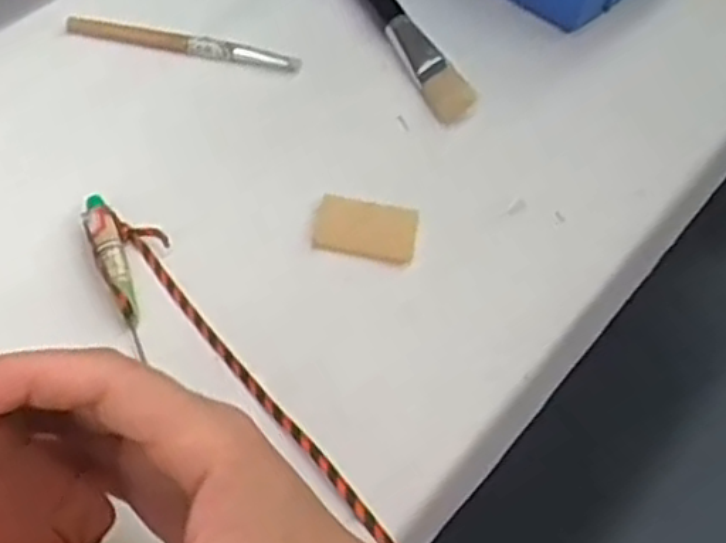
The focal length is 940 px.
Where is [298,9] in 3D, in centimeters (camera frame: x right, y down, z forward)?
(-3.8, -15.0, 54.5)

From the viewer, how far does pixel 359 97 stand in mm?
516

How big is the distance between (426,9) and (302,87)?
0.535ft

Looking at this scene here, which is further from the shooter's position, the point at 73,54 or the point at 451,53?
the point at 451,53

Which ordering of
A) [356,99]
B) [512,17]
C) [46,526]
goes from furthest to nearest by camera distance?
1. [512,17]
2. [356,99]
3. [46,526]

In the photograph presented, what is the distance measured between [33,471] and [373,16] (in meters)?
0.387

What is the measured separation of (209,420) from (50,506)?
4.8cm

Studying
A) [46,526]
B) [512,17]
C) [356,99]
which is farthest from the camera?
[512,17]

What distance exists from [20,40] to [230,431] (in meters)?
0.350

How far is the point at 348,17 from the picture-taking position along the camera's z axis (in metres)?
0.548

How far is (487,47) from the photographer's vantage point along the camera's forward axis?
24.54 inches

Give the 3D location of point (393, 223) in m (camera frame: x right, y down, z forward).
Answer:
(0.014, -0.022, 0.447)

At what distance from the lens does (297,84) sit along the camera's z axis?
52.2 centimetres

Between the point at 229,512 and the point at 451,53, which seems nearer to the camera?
the point at 229,512

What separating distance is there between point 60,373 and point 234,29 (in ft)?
1.124

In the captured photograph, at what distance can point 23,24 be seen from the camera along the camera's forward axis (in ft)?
1.724

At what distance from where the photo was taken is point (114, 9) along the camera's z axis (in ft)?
1.780

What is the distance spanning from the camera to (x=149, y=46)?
52.5 centimetres

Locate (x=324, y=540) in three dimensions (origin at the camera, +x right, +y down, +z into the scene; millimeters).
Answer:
(-11, 77, 269)

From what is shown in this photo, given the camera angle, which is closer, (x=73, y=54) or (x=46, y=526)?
(x=46, y=526)

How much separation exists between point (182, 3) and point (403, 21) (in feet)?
0.423

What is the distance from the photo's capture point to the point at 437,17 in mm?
643

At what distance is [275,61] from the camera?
520mm
